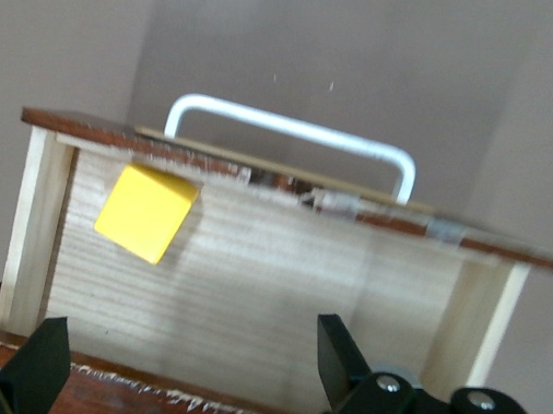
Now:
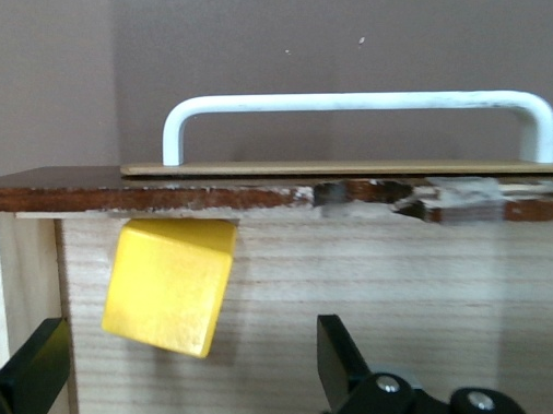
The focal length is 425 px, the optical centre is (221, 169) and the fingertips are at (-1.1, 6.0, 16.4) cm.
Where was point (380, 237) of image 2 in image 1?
[294, 224]
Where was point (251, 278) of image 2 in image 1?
[200, 228]
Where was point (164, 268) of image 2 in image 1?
[144, 202]
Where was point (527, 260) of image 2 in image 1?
[383, 267]
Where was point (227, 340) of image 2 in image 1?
[170, 267]
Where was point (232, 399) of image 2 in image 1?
[162, 310]
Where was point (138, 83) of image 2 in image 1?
[156, 68]
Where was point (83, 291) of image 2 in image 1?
[79, 206]
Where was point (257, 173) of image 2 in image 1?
[223, 156]
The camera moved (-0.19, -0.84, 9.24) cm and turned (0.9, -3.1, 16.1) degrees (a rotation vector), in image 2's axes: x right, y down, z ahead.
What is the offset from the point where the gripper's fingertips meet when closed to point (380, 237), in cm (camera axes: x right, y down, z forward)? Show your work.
Same point in image 1: (294, 224)
Lens distortion: small
Corrected for the turn = (294, 224) rotated by (-0.9, 3.1, -16.1) degrees = (331, 205)
Parallax in x = 331 - 380 = -49 px
Pixels from centre = 331 - 221 = 110 px
Depth = (focal length × move right - pixels from centre × move ahead) / parallax = (425 × (-0.19) - 110 × 9.24) / (-49) = (-80.75 - 1016.4) / (-49) = -1097.15 / (-49) = 22.4 cm
Right of the camera = (x - centre x) × depth / focal length = (380 - 221) × 22.4 / 425 = 8.4 cm
Down from the camera = (y - centre y) × depth / focal length = (237 - 169) × 22.4 / 425 = 3.6 cm
From the fingertips = (right, down, depth) - fingertips = (8.4, 3.6, 22.4) - (-1.1, 6.0, 16.4) = (9.5, -2.4, 6.0) cm
Would the fingertips close on that exact spot? no
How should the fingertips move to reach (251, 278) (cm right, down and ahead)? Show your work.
Same point in image 1: (200, 228)
Lens distortion: small
Corrected for the turn = (200, 228) rotated by (-0.9, 3.1, -16.1) degrees = (241, 235)
Parallax in y = 235 - 278 = -43 px
Pixels from centre = 235 - 169 = 66 px
Depth = (focal length × move down - pixels from centre × move ahead) / parallax = (425 × (-0.84) - 66 × 9.24) / (-43) = (-357 - 609.84) / (-43) = -966.84 / (-43) = 22.5 cm
Right of the camera = (x - centre x) × depth / focal length = (251 - 221) × 22.5 / 425 = 1.6 cm
Down from the camera = (y - centre y) × depth / focal length = (278 - 169) × 22.5 / 425 = 5.8 cm
From the fingertips = (right, down, depth) - fingertips = (1.6, 5.8, 22.5) - (-1.1, 6.0, 16.4) = (2.7, -0.2, 6.1) cm
Would the fingertips close on that exact spot? no
